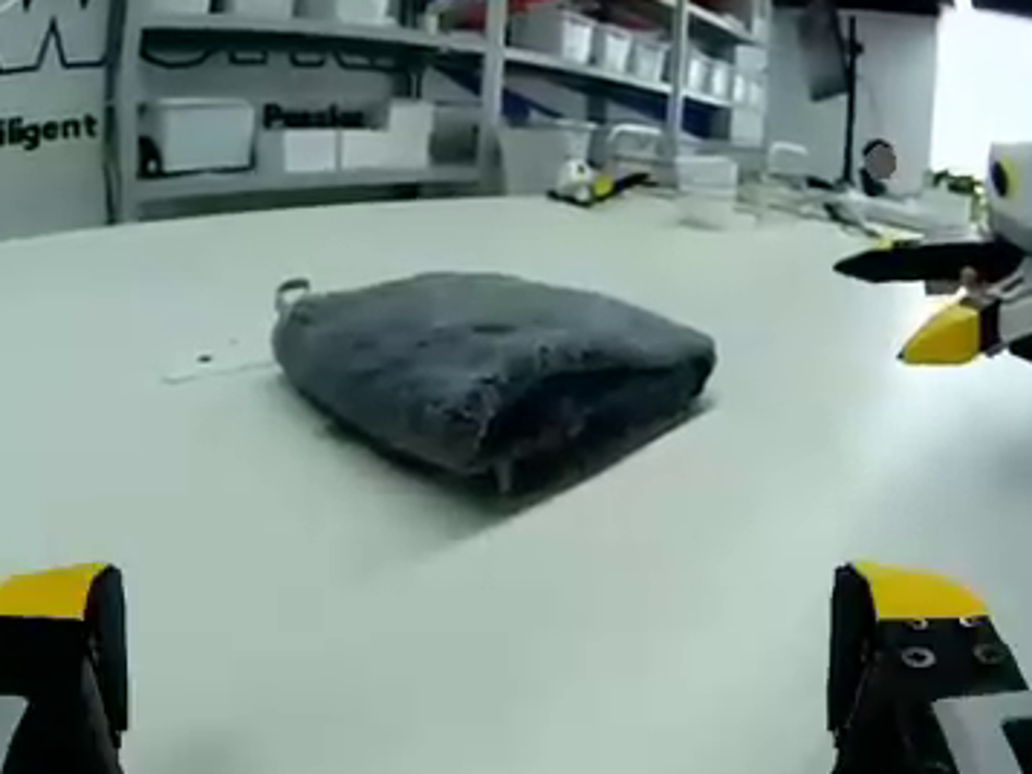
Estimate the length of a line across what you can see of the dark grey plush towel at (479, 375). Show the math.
True span ≈ 22.3 cm
Opposite edges: (272, 334), (678, 415)
Span in the image = √((678 - 272)² + (415 - 334)²) = 414 px
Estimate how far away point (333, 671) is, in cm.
15.3
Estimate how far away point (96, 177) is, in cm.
212.0
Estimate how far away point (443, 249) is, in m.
0.74
